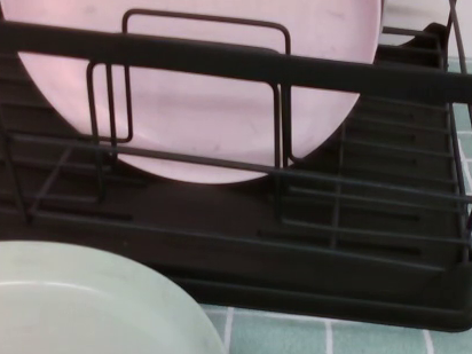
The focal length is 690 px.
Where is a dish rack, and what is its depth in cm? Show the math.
Pixel: (354, 230)
Opposite edges: (240, 20), (240, 306)
Size in the image = 306 - 20 = 286 px
Physical size: about 15.7 cm
Distance = focal length * physical size / size in the image = 690 * 15.7 / 286 = 37.9 cm
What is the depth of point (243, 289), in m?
0.354
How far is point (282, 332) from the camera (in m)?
0.344
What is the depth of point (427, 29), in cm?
58.3
